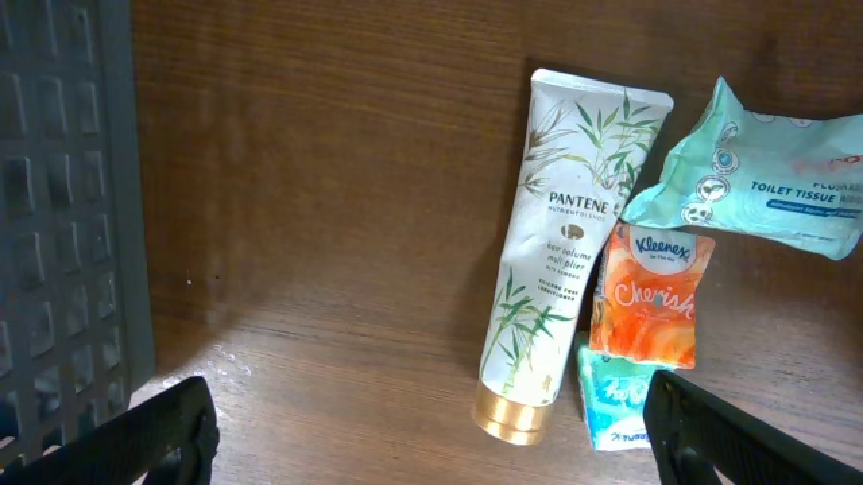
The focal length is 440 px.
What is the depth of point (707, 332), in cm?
27.6
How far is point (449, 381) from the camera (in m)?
0.308
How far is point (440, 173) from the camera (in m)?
0.273
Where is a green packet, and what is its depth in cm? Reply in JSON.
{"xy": [762, 173], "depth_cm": 21.0}
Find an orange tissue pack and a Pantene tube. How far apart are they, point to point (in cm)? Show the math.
Orange tissue pack: pixel (654, 257), depth ≈ 23.9 cm
Pantene tube: pixel (595, 121), depth ≈ 23.4 cm
Offset in the image plane ≈ 8.1 cm
Depth offset = 23.9 − 23.4 = 0.5 cm
Distance = √(offset in the image plane² + depth offset²) = √(8.1² + 0.5²) = 8.1 cm
